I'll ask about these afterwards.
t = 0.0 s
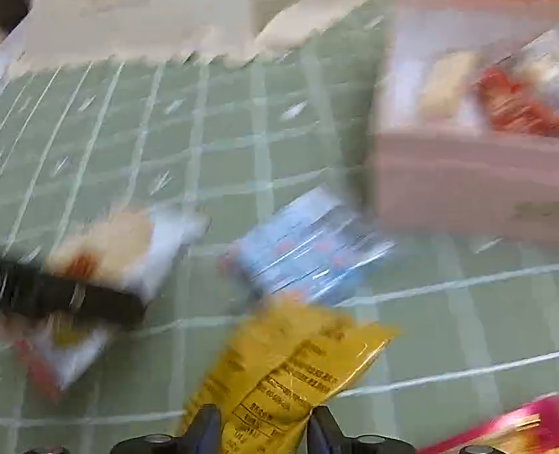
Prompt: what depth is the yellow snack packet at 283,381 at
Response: Roughly 13.5cm.

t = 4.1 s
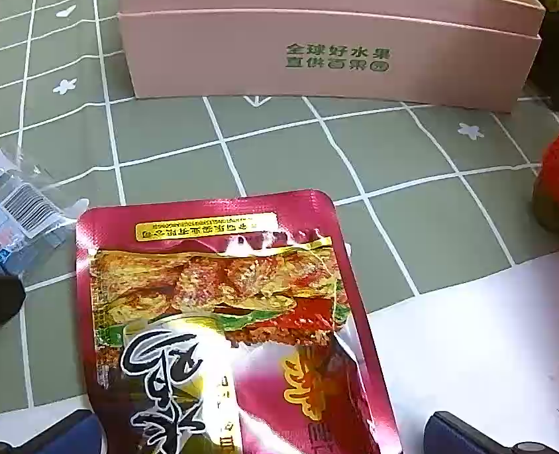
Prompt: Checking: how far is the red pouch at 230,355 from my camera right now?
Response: Estimated at 14.5cm.

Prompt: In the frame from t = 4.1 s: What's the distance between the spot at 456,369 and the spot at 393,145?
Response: Roughly 10.6cm.

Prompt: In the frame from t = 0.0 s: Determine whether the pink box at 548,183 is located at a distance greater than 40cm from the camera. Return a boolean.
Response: false

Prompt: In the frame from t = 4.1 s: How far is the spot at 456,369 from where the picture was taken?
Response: It's roughly 15.7cm from the lens.

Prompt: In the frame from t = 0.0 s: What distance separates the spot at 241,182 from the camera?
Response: The depth is 32.2cm.

